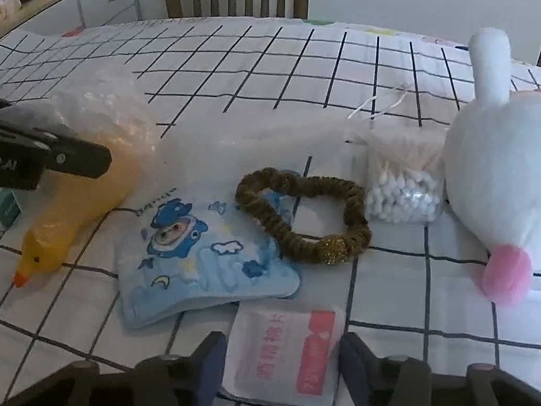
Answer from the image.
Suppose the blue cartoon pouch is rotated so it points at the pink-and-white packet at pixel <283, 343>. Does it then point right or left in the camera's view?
right
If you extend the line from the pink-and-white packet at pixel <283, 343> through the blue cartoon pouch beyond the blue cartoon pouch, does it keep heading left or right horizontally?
left
